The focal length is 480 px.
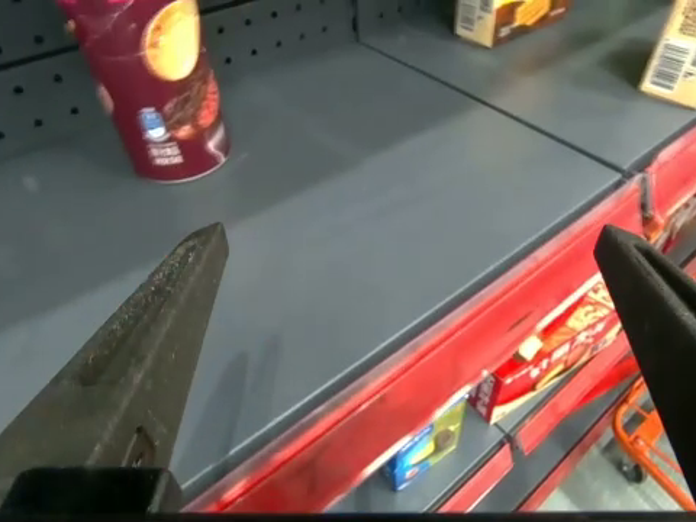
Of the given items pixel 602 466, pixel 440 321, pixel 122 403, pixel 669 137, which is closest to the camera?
pixel 122 403

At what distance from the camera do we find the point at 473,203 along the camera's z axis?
12.14 inches

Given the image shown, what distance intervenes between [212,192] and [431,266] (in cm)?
15.7

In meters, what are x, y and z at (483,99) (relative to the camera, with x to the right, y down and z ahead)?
(0.114, -0.136, 0.392)

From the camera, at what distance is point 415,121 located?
0.375 meters

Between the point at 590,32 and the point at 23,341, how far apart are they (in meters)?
0.540

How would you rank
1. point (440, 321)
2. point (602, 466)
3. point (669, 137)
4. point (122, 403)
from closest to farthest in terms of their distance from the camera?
point (122, 403)
point (440, 321)
point (669, 137)
point (602, 466)

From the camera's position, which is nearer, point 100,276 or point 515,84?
point 100,276

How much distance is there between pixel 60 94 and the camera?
35.2cm

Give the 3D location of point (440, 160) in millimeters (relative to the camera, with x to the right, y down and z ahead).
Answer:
(67, -73, 340)

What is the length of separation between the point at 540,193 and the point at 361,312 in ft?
0.508

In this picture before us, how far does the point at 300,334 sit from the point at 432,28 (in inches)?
14.77

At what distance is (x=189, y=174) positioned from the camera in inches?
12.86

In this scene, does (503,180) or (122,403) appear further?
(503,180)

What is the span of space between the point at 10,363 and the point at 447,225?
0.818 feet

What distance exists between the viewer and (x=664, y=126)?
1.179 ft

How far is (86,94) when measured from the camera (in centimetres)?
36.1

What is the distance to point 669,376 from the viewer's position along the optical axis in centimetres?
8.9

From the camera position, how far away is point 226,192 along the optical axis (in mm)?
324

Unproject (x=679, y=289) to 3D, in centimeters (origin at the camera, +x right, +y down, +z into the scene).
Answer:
(6.9, 0.6, 9.4)

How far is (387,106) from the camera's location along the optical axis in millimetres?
390

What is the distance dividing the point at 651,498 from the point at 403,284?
1006 millimetres

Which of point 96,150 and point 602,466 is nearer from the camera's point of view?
point 96,150
